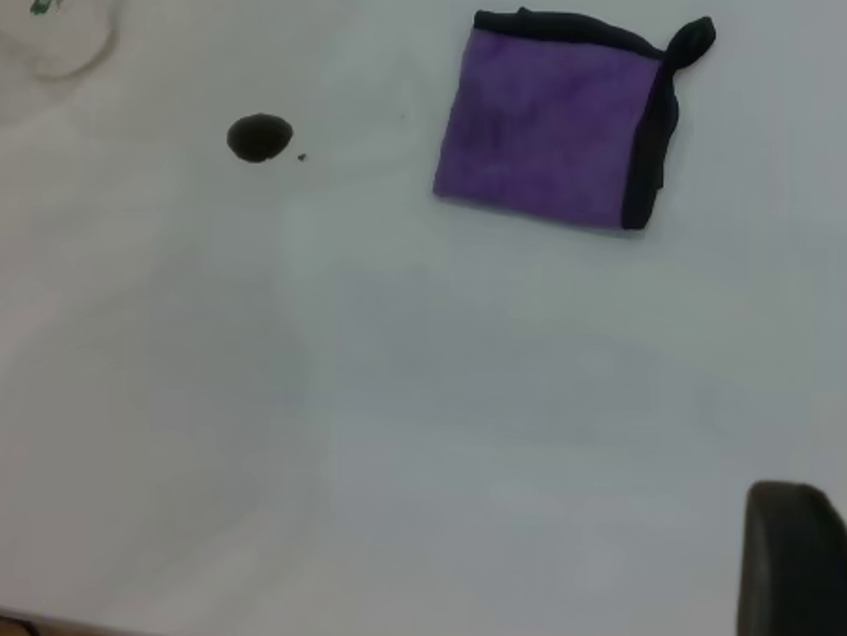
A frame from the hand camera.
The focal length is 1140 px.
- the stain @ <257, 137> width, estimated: 3.0 cm
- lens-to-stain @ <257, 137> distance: 59.8 cm
